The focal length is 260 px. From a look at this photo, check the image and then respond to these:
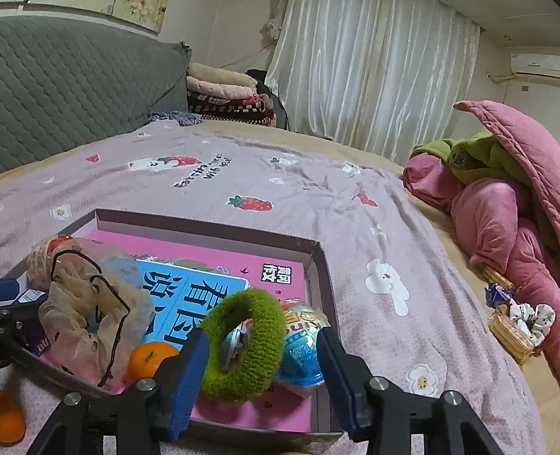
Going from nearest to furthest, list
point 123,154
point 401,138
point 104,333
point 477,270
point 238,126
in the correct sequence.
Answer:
1. point 104,333
2. point 477,270
3. point 123,154
4. point 238,126
5. point 401,138

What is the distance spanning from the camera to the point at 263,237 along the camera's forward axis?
11.99 inches

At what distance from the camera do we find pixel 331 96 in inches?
95.77

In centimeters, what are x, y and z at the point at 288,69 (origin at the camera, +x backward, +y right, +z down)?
(-231.4, 10.6, -162.7)

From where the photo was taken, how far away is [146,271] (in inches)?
9.37

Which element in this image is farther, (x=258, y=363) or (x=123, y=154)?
(x=123, y=154)

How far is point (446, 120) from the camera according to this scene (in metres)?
2.356

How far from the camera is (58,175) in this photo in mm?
432

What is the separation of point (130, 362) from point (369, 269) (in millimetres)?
290

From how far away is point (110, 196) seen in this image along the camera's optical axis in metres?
0.378

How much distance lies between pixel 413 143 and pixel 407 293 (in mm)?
2823

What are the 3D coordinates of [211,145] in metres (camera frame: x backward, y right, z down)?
(-0.780, -0.211, -0.265)

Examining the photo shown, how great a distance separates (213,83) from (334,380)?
6.538ft

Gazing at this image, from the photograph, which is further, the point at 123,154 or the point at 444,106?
the point at 444,106

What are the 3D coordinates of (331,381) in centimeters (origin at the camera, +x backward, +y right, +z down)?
(-8.1, 2.0, 5.5)

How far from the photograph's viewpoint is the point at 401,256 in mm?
380

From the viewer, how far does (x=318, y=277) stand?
0.864ft

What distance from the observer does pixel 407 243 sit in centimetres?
42.3

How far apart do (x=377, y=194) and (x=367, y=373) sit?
0.612 metres

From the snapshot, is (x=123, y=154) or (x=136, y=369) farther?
(x=123, y=154)

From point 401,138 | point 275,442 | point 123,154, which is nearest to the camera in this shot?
point 275,442

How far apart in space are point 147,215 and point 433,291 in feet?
1.284

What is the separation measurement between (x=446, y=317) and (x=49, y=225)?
54.9 cm
